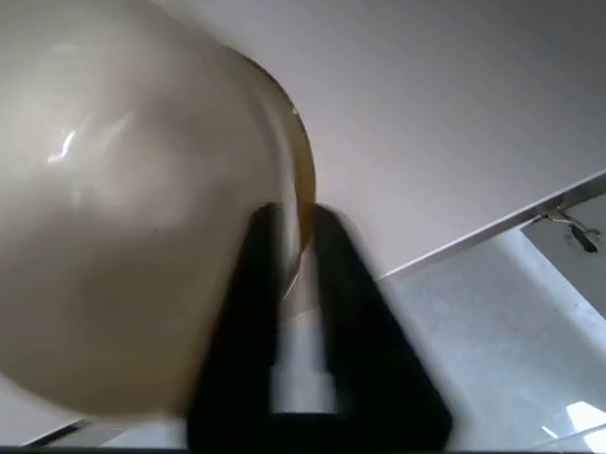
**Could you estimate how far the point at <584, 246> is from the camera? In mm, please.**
I'd say 367 mm.

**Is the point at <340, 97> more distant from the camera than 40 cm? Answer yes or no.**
No.

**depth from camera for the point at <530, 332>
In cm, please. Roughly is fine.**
Its depth is about 53 cm.

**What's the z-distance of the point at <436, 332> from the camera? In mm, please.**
The point at <436, 332> sits about 560 mm away.

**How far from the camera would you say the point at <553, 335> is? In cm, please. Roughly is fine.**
Roughly 53 cm from the viewpoint.

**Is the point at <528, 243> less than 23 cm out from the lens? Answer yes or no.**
No.

